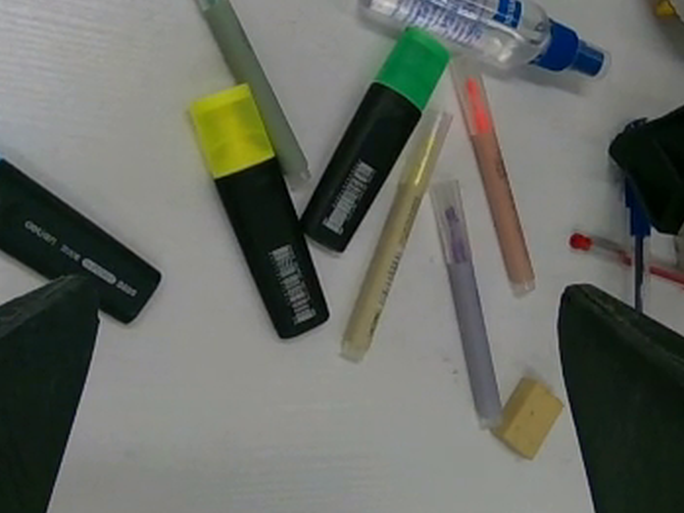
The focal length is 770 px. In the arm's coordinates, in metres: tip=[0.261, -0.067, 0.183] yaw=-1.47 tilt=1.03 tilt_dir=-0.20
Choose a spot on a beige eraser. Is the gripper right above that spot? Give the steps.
Beige eraser: pixel (530, 412)
Spot straight below the gripper: (148, 279)
Gap right in the picture ≈ 0.182 m
Gap up in the picture ≈ -0.063 m
Picture right, in the arm's axes = (cos(yaw), sin(yaw)) = (cos(-1.47), sin(-1.47)) = (0.101, -0.995)
Picture up, in the arm's axes = (-sin(yaw), cos(yaw)) = (0.995, 0.101)
Move = gap right * picture right + gap up * picture up = 0.182 * (0.101, -0.995) + (-0.063) * (0.995, 0.101) = (-0.044, -0.187) m
New position = tip + move = (0.261, -0.067) + (-0.044, -0.187) = (0.217, -0.254) m
Distance to move = sqrt((-0.044)^2 + (-0.187)^2) = 0.192 m
Lined up (within 0.02 m)? 0.192 >= 0.02, so no
